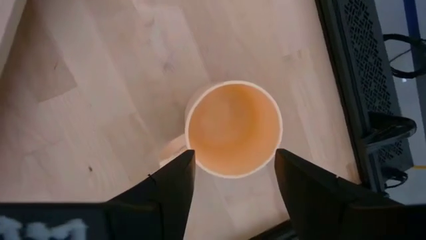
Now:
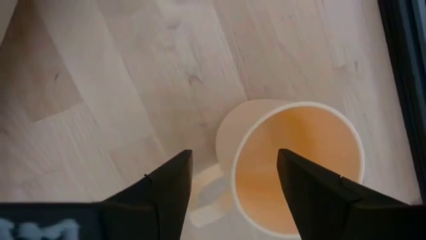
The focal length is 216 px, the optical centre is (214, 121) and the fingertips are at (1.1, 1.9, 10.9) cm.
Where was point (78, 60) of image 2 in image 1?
[72, 53]
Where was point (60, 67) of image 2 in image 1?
[58, 60]
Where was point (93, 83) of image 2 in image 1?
[85, 72]
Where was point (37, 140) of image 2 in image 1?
[42, 117]
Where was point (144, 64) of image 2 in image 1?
[126, 55]
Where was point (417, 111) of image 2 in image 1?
[347, 90]
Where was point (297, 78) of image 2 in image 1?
[252, 64]
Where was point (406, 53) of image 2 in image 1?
[336, 43]
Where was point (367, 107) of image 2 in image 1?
[310, 87]
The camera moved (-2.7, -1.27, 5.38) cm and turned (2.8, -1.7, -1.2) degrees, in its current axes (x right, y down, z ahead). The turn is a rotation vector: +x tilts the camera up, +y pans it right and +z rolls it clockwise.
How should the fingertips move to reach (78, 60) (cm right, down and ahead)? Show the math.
Same point in image 1: (72, 53)
Lens distortion: small
Without the rotation = (72, 53) rotated by (-2.8, 1.7, 1.2) degrees = (84, 63)
Shift in x = 84 - 78 = 6 px, too small to triangulate
Depth: about 18.4 cm
Right of the camera = (x - centre x) * depth / focal length = (78 - 214) * 18.4 / 216 = -11.6 cm
Down from the camera = (y - centre y) * depth / focal length = (60 - 121) * 18.4 / 216 = -5.2 cm
Offset = (right, down, depth) - fingertips = (-11.6, -5.2, 18.4) - (1.1, 1.9, 10.9) = (-12.7, -7.1, 7.5) cm
If I closed now, would that point be between the fingertips? no
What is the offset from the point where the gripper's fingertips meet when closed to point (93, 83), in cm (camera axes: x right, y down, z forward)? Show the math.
Same point in image 1: (85, 72)
Lens distortion: small
Without the rotation = (85, 72) rotated by (-2.8, 1.7, 1.2) degrees = (96, 81)
Shift in x = 96 - 93 = 3 px, too small to triangulate
Depth: about 18.8 cm
Right of the camera = (x - centre x) * depth / focal length = (93 - 214) * 18.8 / 216 = -10.5 cm
Down from the camera = (y - centre y) * depth / focal length = (83 - 121) * 18.8 / 216 = -3.3 cm
Offset = (right, down, depth) - fingertips = (-10.5, -3.3, 18.8) - (1.1, 1.9, 10.9) = (-11.6, -5.2, 7.9) cm
If I closed now, would that point be between the fingertips? no
